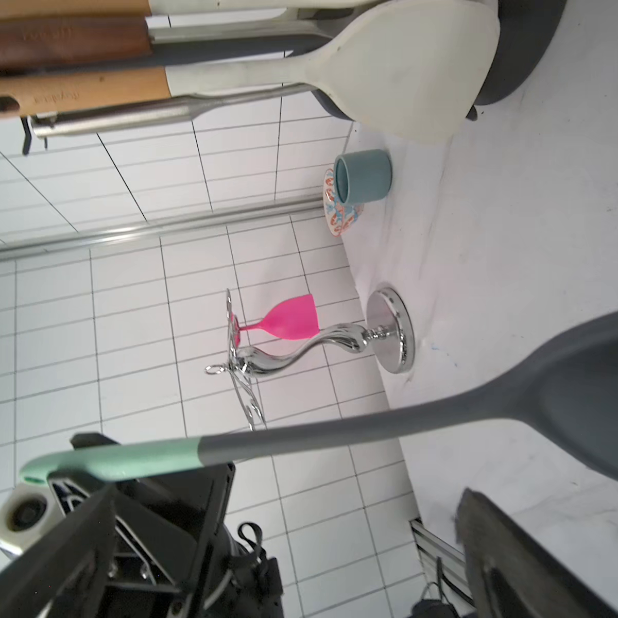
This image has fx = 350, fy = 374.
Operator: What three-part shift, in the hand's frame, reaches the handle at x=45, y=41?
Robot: left 0.155 m, then up 0.131 m, then forward 0.198 m
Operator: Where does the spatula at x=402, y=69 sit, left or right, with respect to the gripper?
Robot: right
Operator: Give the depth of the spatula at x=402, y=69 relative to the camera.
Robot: approximately 0.255 m
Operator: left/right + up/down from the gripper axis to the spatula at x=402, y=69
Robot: right 0.081 m, then up 0.121 m
